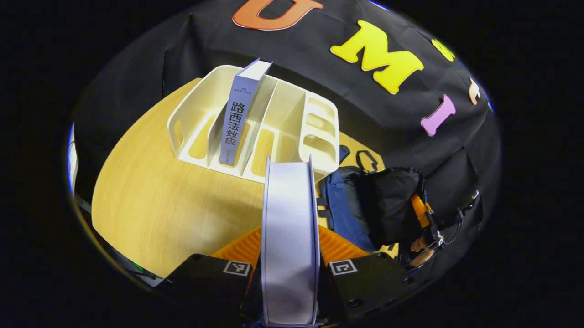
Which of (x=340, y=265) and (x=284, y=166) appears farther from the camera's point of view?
(x=284, y=166)

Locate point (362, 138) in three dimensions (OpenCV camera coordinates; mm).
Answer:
(387, -170, 694)

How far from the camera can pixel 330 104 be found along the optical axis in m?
0.354

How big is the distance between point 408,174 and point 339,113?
0.410 metres

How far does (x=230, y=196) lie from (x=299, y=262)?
25.0 cm

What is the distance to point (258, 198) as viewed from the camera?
0.319m

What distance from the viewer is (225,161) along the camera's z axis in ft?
1.022

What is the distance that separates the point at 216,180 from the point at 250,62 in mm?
480

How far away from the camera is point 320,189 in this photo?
0.418 m

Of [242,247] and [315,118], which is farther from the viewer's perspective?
[315,118]

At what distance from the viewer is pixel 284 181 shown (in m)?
0.127

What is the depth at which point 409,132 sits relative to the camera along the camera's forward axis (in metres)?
0.548

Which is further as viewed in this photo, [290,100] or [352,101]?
[352,101]

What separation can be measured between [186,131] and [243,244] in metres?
0.312

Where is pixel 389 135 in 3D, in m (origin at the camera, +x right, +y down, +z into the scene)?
(0.518, -0.186, 0.616)

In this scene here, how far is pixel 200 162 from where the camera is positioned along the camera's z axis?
29.2 cm

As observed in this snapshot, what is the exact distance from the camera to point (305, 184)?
0.411 feet

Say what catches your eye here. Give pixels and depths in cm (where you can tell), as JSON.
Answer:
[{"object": "white book", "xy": [288, 213], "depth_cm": 10.9}, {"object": "wooden table", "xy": [150, 205]}, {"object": "cream bookshelf", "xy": [292, 105], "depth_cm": 36.9}]
